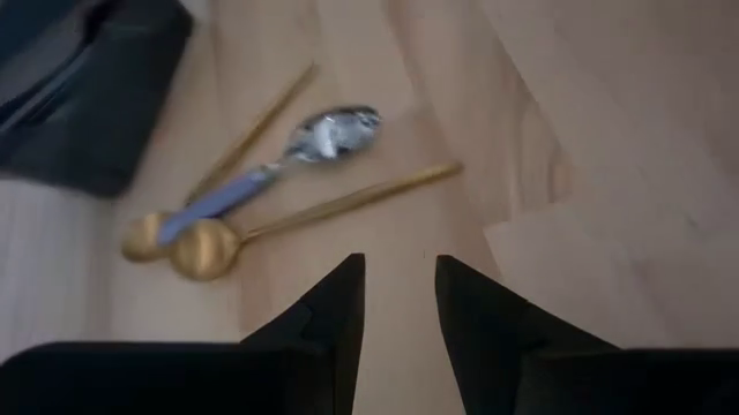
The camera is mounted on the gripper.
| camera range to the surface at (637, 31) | 0.161 metres |
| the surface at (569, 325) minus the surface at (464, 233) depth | -0.101 metres |
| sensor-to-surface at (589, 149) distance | 0.156 metres |
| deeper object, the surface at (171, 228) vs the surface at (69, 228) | the surface at (69, 228) |
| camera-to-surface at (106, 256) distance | 0.267 metres |
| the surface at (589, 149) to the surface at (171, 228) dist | 0.234 metres |
